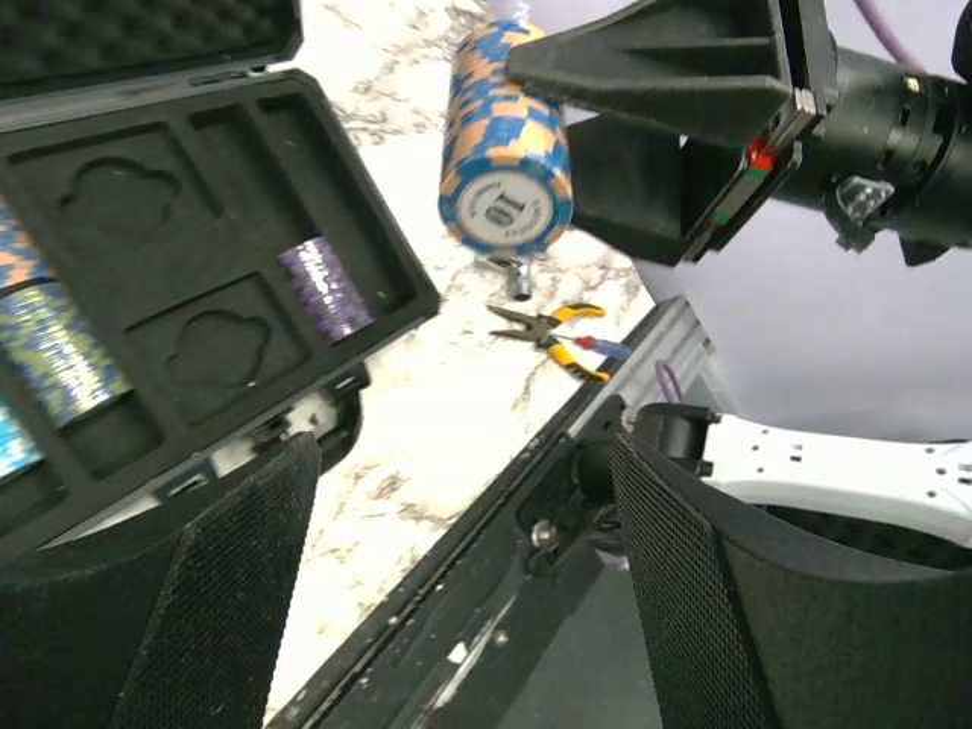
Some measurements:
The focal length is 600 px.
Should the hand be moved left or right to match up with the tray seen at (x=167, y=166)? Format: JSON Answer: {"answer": "left"}
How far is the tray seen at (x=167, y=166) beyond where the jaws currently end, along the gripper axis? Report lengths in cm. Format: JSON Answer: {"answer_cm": 26.0}
